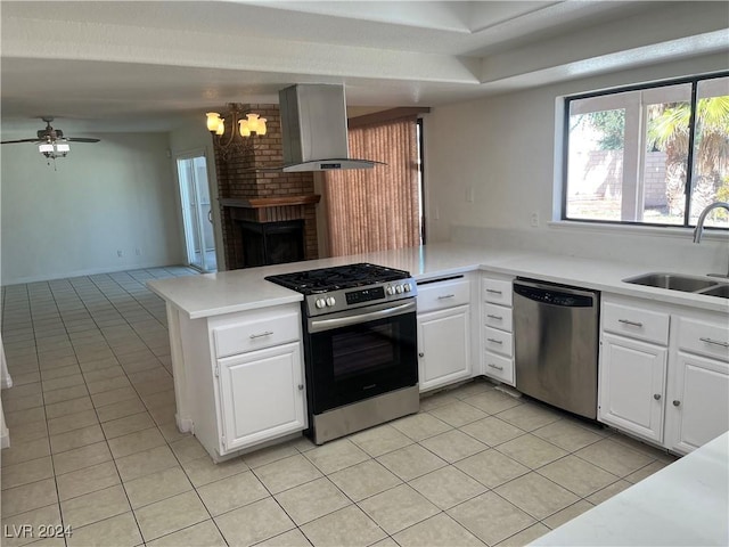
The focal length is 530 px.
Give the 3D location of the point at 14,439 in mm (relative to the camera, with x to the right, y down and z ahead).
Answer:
(-2127, 1006, 3244)

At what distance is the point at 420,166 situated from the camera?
490cm

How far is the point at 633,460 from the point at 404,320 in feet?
4.62

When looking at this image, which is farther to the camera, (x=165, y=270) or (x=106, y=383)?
(x=165, y=270)

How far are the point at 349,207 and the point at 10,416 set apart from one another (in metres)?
3.43

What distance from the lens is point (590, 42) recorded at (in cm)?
282

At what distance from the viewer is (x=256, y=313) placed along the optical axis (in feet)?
9.17

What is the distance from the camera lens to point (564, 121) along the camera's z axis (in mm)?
3766

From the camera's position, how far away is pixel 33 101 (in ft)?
14.2

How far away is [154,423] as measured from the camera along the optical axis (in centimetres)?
339

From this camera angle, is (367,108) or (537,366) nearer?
(537,366)

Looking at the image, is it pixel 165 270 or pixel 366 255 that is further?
pixel 165 270

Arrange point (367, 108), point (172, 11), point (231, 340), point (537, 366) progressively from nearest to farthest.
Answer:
point (172, 11)
point (231, 340)
point (537, 366)
point (367, 108)

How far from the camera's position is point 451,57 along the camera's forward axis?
335cm

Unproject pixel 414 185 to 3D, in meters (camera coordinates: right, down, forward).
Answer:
(0.45, -0.81, 4.89)

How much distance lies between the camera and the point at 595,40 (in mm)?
2801

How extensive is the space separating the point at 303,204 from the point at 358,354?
3260 millimetres

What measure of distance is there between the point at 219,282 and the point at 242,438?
0.97 m

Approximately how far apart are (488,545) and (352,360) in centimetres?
123

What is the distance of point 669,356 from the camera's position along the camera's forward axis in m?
2.60

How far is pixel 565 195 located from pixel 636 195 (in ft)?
1.63

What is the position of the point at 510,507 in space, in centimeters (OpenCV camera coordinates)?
(66, 106, 241)

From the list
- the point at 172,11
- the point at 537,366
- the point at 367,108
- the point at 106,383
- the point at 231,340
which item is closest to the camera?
the point at 172,11
